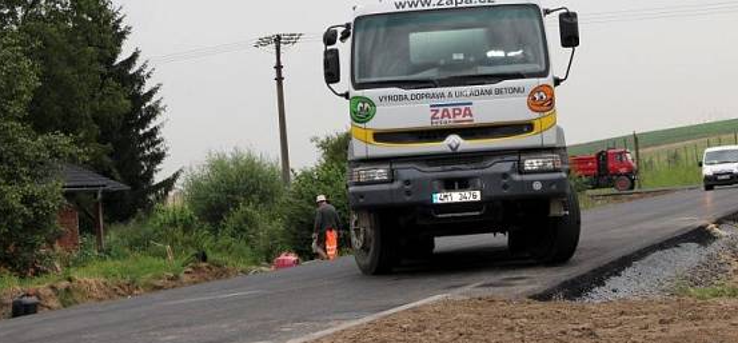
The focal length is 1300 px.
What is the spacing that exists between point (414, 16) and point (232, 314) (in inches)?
153

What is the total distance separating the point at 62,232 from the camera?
24080 mm

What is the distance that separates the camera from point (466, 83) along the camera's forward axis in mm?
13820

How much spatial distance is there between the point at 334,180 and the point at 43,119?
73.0 feet

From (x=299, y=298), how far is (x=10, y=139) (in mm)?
11110

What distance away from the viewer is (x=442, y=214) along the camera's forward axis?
46.7ft

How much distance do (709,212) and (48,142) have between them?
1334 cm

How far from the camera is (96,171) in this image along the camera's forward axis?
60720 mm

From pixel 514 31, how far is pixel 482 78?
26.2 inches

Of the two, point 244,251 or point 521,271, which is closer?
point 521,271

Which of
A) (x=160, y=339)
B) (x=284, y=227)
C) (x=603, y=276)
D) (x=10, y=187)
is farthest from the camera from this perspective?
(x=284, y=227)

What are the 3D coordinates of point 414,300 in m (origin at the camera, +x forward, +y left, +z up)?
(11.91, -0.42, -1.19)

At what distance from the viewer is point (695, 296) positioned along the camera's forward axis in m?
12.1

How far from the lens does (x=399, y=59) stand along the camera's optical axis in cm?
1399

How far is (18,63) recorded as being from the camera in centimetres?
2425

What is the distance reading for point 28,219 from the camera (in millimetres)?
23050

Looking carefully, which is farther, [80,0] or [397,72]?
[80,0]

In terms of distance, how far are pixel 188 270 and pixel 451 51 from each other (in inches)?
495

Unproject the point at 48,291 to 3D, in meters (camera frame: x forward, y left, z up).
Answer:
(20.98, 5.18, -1.94)

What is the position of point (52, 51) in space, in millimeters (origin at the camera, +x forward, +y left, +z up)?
(50587, 12307, 4673)

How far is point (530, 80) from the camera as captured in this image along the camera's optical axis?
13765 millimetres

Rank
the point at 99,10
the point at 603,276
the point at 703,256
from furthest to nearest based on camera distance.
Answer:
1. the point at 99,10
2. the point at 703,256
3. the point at 603,276
